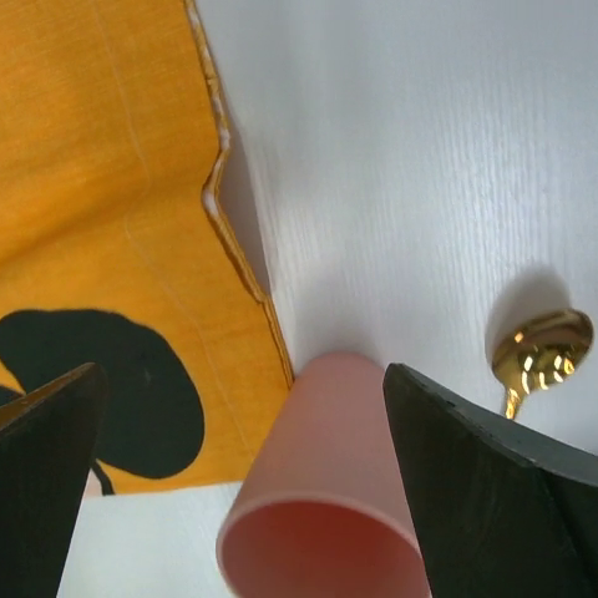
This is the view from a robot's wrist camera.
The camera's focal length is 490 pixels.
**Question:** If you stood in front of the camera, facing it, which way, left or right, would you turn your head to look straight at the cloth at pixel (44, 140)?
**Answer:** Right.

**Question:** Which side edge, left or right, would the cloth at pixel (44, 140) leave the frame through if it took the shortest horizontal path out?
**Answer:** Left.

